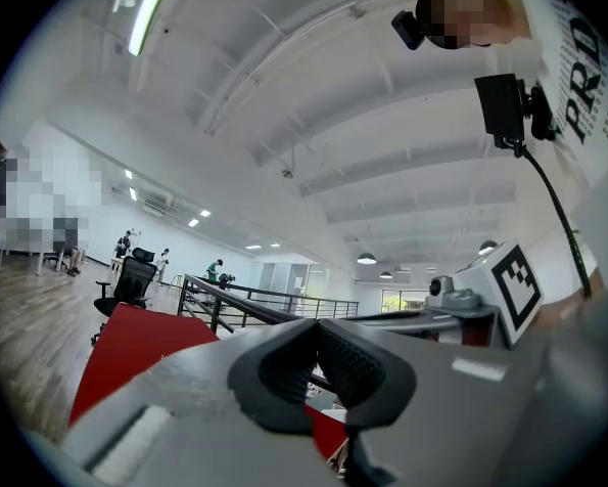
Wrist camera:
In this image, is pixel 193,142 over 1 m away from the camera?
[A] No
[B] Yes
[B] Yes
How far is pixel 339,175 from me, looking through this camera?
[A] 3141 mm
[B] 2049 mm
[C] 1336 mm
[A] 3141 mm
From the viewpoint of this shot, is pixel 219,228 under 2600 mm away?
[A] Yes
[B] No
[B] No
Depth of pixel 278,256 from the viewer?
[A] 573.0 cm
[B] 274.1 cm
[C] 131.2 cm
[A] 573.0 cm
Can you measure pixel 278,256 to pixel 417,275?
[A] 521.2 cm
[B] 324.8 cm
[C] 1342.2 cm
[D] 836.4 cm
[A] 521.2 cm
